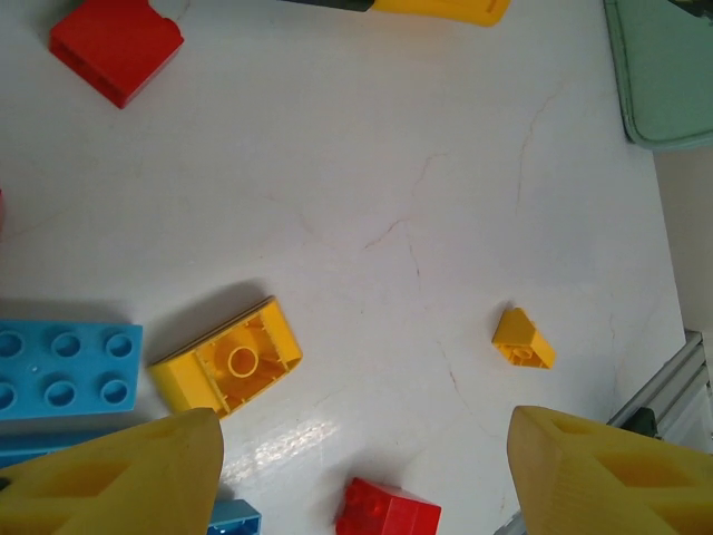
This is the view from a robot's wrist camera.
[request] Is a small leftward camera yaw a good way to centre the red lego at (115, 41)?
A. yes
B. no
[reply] A.
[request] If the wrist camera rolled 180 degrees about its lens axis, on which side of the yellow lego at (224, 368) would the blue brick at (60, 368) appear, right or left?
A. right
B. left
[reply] A.
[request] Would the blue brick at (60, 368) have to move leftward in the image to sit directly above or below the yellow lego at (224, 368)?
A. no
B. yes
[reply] A.
